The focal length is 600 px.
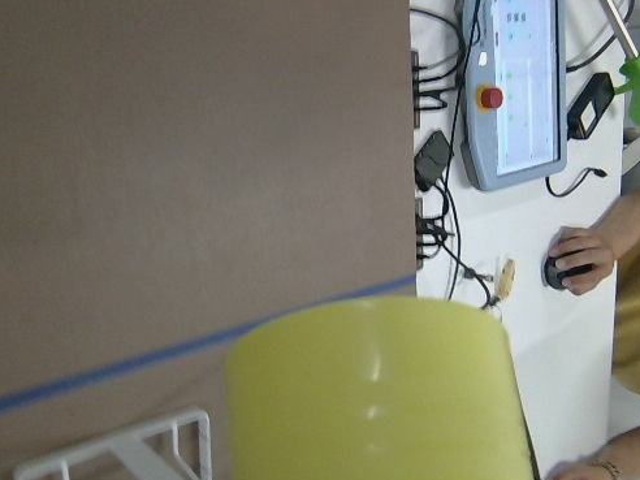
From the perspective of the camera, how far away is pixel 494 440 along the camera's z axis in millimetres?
119

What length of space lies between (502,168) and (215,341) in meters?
0.504

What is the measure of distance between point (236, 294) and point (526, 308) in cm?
61.7

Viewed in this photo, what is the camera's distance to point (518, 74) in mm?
804

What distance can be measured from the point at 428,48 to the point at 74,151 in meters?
0.468

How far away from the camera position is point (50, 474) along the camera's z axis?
15.40 inches

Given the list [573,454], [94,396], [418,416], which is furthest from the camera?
[573,454]

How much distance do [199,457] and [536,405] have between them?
72.6cm

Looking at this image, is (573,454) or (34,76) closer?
(34,76)

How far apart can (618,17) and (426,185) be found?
441 millimetres

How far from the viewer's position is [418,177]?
72.2 cm

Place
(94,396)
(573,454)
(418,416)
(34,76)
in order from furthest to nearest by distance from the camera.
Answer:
(573,454)
(94,396)
(34,76)
(418,416)

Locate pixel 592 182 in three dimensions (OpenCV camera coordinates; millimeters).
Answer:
(474, -100, 1036)

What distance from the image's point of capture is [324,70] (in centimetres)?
49.7

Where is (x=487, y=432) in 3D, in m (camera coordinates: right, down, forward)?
(0.033, 0.038, 0.118)

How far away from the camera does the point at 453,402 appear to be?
0.117m

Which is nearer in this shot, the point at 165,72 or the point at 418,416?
the point at 418,416

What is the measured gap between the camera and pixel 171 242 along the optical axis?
16.88 inches

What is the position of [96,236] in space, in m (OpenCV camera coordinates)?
(-0.145, -0.003, 0.394)

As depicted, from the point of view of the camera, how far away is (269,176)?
1.560 feet

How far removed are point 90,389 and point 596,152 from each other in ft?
3.024

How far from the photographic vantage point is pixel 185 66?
0.419m

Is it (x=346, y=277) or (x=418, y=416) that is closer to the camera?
(x=418, y=416)
